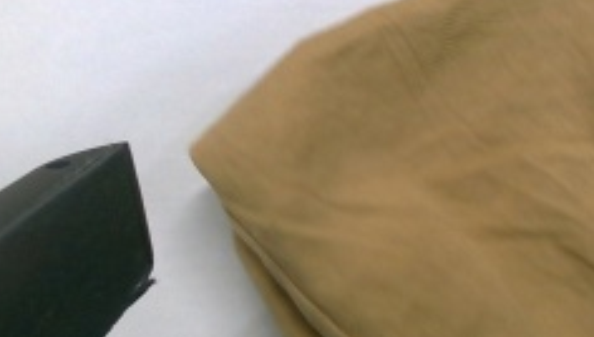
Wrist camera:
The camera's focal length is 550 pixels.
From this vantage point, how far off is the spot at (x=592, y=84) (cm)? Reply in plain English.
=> From the lens, the spot at (x=592, y=84) is about 17.8 centimeters away.
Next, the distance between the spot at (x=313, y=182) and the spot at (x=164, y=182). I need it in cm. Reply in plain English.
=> The distance separating the spot at (x=313, y=182) and the spot at (x=164, y=182) is roughly 4.6 centimeters.
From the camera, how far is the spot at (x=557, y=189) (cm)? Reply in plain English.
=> The estimated depth of the spot at (x=557, y=189) from the camera is 15.8 centimeters.
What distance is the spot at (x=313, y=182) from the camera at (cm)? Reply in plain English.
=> Along the camera's viewing axis, the spot at (x=313, y=182) is 16.2 centimeters out.
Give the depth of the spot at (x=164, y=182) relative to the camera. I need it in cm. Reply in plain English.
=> The camera is separated from the spot at (x=164, y=182) by 17.3 centimeters.
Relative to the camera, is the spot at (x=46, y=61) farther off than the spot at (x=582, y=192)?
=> yes
